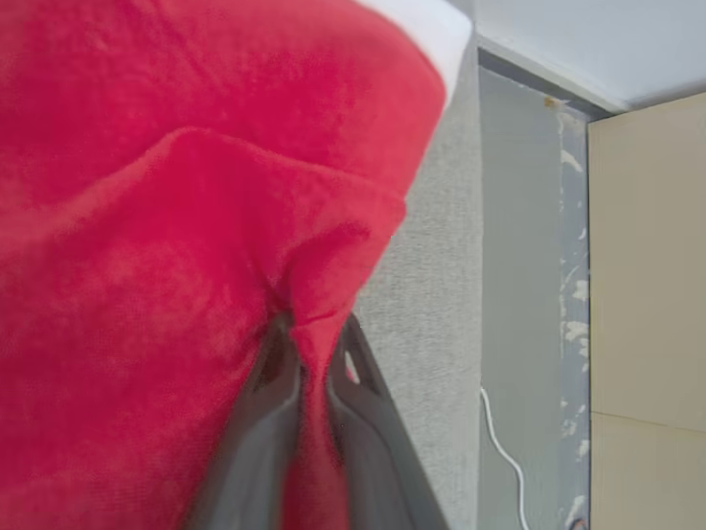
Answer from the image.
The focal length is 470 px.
The real-world distance between the spot at (367,50) and the spot at (508,218) is approximately 72 centimetres.
Looking through the camera, the spot at (609,295) is about 91 centimetres away.
Of the spot at (438,232) and the spot at (508,218), the more distant from the viewpoint is the spot at (508,218).
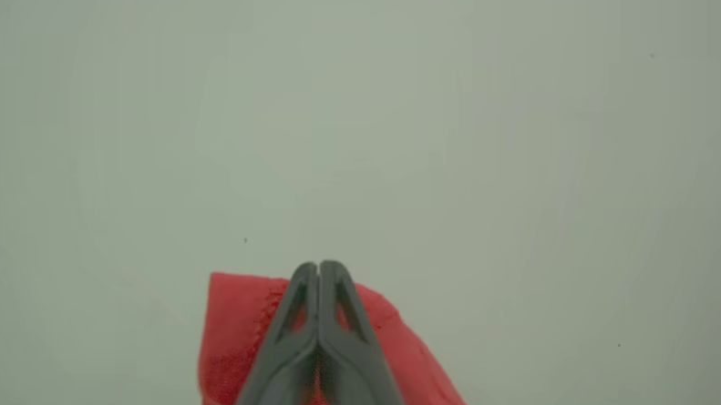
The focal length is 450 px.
The real-world distance between the spot at (69,77) and the spot at (555,116) is approximately 60 centimetres.
Looking through the camera, the spot at (171,133) is about 49 centimetres away.
Of the spot at (555,116) and the spot at (23,108), the more distant from the viewpoint is the spot at (555,116).
